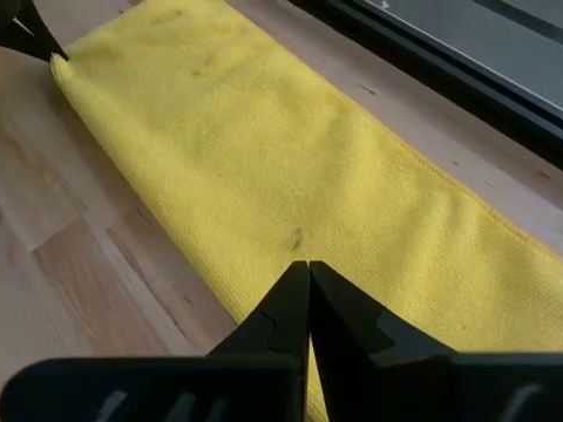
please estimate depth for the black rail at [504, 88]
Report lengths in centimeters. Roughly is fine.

25 cm

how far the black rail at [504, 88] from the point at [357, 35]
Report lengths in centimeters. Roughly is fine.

11 cm

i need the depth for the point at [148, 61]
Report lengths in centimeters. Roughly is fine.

31 cm

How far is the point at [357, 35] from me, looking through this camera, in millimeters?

298 mm

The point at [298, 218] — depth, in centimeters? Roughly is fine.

24 cm

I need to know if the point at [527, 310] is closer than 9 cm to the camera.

nope

